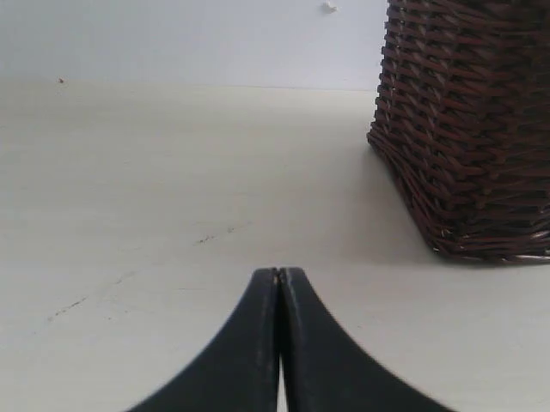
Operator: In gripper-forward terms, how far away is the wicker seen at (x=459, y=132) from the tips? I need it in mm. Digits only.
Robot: 243
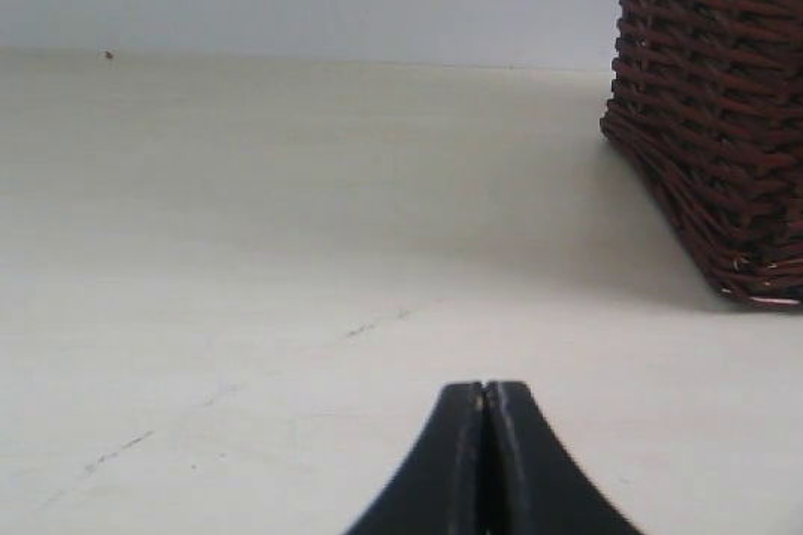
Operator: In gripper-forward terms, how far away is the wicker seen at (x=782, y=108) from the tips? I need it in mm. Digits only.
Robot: 257
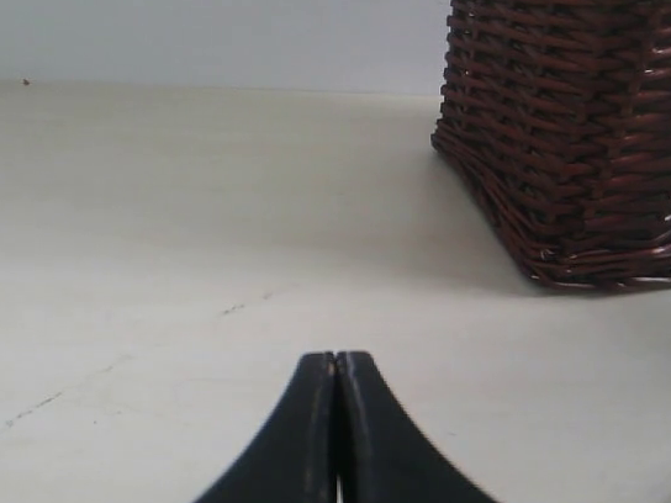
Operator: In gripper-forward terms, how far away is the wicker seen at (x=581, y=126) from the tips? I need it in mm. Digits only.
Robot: 256
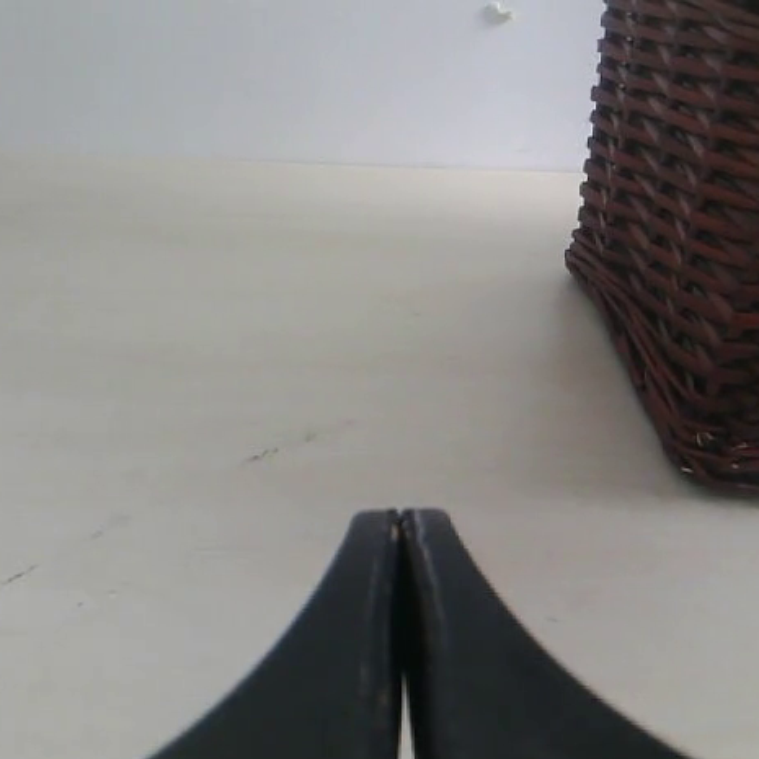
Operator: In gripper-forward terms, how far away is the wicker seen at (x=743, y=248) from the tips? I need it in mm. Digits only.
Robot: 239
